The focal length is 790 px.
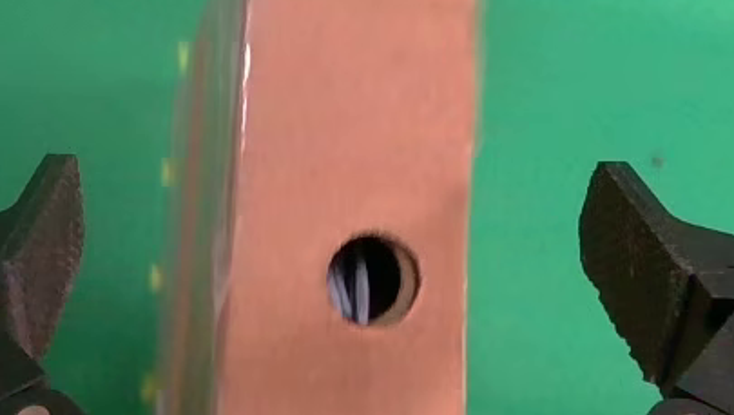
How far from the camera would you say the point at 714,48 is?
0.463 meters

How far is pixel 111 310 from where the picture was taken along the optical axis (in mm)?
374

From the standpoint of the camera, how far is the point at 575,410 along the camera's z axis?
427 mm

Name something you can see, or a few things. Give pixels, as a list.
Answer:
- box (357, 57)

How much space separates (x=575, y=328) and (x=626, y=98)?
12.9 cm

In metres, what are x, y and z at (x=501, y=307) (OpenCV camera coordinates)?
(0.068, 0.050, 0.423)

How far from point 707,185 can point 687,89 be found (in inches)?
2.14

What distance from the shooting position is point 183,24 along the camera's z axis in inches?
15.38

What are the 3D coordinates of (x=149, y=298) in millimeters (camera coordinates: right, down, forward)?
(-105, 43, 378)

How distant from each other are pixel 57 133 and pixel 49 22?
5.7 cm

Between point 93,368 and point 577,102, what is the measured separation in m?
0.287

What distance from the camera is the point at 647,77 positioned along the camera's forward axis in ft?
1.481

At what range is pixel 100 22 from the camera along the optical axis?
1.250 feet

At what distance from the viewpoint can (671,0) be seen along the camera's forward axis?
1.505ft

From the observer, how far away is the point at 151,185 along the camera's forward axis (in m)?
0.382
